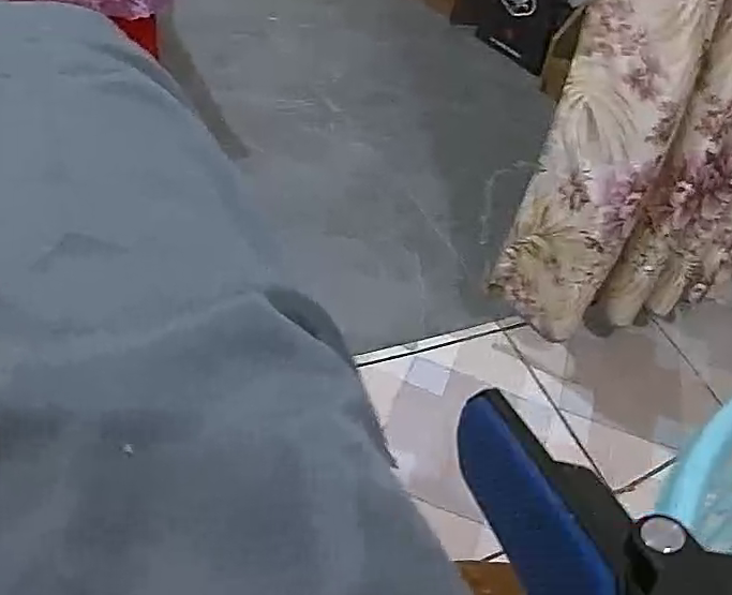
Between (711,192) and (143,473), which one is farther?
(711,192)

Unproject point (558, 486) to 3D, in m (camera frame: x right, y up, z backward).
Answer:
(0.029, -0.028, -0.092)

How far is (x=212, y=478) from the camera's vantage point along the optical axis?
161mm

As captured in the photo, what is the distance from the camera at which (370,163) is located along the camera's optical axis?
1.23 m

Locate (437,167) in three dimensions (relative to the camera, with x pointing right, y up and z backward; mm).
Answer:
(144, 245, -1264)

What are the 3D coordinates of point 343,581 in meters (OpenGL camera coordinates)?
(-0.002, -0.069, -0.152)

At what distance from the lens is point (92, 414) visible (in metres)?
0.16

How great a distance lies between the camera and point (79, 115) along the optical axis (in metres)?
0.26

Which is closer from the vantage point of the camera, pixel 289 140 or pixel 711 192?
pixel 711 192

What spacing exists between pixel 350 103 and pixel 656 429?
36.19 inches

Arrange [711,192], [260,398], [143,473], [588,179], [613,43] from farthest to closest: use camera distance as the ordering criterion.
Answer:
[711,192], [588,179], [613,43], [260,398], [143,473]

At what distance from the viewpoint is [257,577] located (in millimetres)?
146

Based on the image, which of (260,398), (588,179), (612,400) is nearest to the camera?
(260,398)

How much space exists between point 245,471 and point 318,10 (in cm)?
185.6

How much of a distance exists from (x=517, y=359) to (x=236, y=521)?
0.81 m

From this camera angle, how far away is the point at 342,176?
1.18 metres

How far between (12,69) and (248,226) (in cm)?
15.5

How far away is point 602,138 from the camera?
27.68 inches

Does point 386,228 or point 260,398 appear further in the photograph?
point 386,228

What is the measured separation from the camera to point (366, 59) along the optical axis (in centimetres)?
159.0

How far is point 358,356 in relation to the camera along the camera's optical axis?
87.9 cm

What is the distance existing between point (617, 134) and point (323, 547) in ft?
2.14

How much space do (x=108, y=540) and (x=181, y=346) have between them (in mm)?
61
